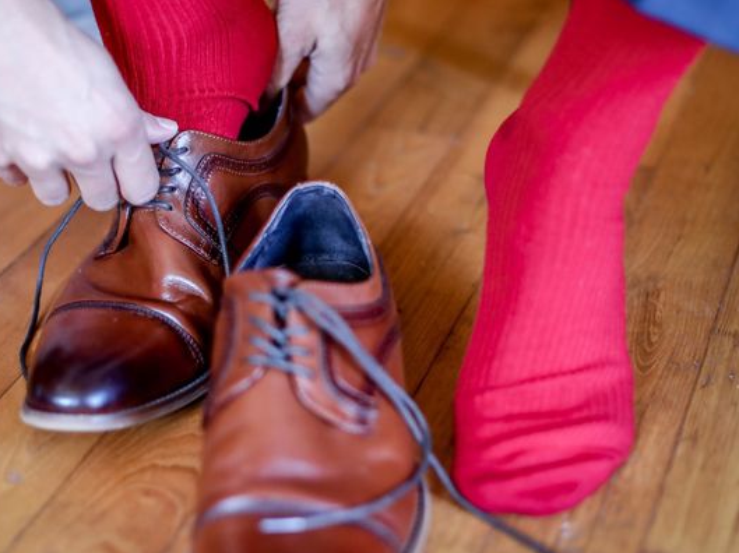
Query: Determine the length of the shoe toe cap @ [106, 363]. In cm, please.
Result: 9.1
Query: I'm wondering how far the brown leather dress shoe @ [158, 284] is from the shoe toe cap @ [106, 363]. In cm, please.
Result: 6.0
